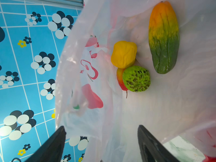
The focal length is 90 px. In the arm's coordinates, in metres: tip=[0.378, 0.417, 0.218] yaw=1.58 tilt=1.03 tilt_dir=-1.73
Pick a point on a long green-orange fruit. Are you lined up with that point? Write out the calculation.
Long green-orange fruit: at (163, 37)
Where the gripper would land if lowered vertically: (181, 88)
Offset right in the image: about -0.036 m
Offset up in the image: about 0.094 m
Image right, in the arm's axes = (cos(yaw), sin(yaw)) = (cos(1.58), sin(1.58)) = (-0.009, 1.000)
Image up, in the arm's axes = (-sin(yaw), cos(yaw)) = (-1.000, -0.009)
Move = offset right * image right + offset up * image up = -0.036 * (-0.009, 1.000) + 0.094 * (-1.000, -0.009) = (-0.094, -0.037) m
Target = tip + move = (0.378, 0.417) + (-0.094, -0.037) = (0.284, 0.380) m
Distance to move = sqrt((-0.094)^2 + (-0.037)^2) = 0.101 m
Lined up (within 0.02 m)? 0.101 >= 0.02, so no
